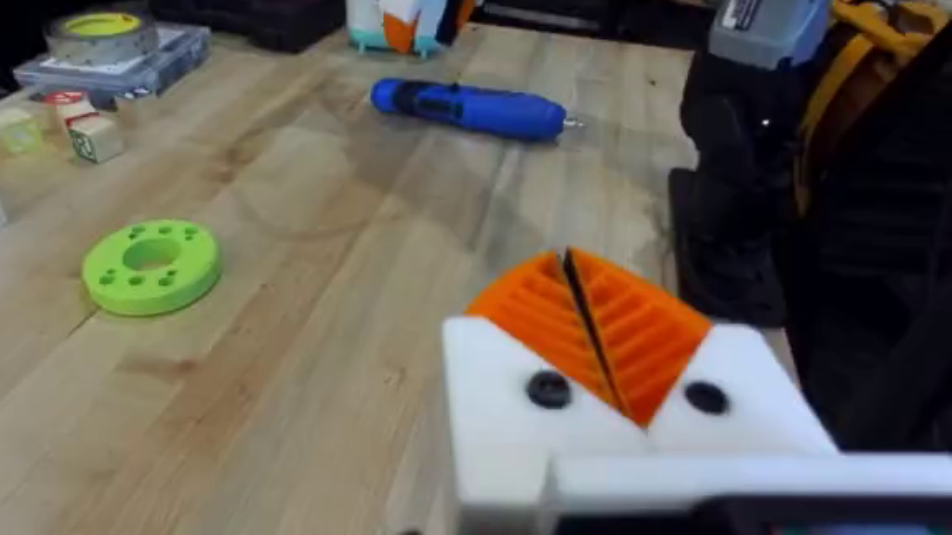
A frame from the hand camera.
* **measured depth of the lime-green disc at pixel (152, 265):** 43.2 cm.
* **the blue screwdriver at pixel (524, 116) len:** 22.2 cm.
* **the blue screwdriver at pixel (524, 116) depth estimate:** 59.4 cm.
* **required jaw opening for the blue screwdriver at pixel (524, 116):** 4.1 cm.
